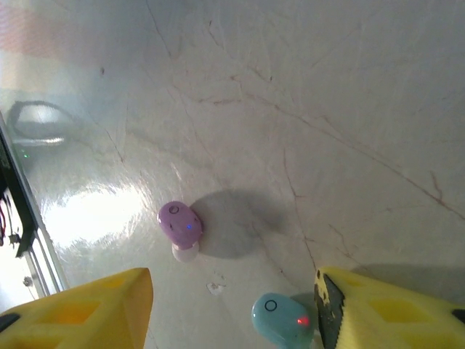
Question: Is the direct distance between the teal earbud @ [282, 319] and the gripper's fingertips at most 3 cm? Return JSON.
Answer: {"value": true}

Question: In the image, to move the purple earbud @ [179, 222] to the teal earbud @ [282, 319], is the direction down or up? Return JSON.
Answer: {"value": "down"}

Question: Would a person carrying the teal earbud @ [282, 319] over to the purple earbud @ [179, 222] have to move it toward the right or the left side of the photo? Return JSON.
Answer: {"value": "left"}

